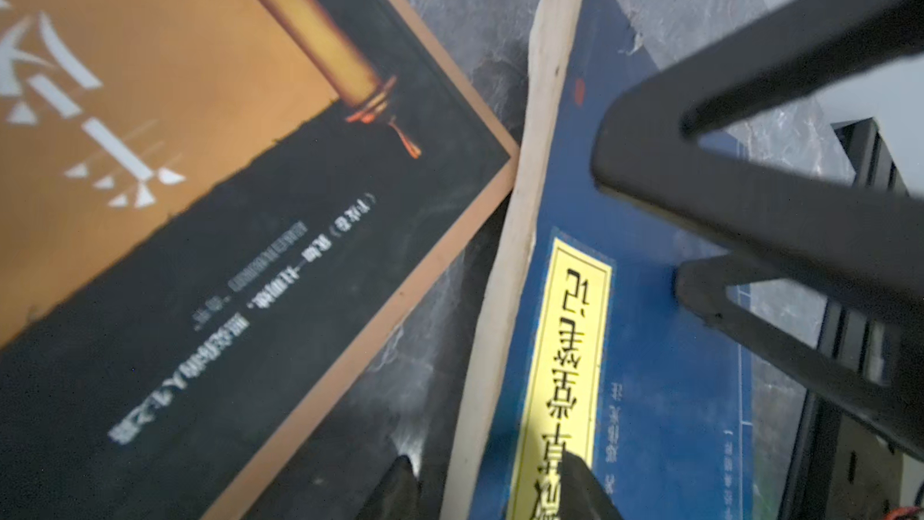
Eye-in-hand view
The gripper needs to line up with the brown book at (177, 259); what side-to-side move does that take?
56 mm left
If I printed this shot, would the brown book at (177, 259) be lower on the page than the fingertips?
no
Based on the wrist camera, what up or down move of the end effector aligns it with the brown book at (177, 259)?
55 mm up
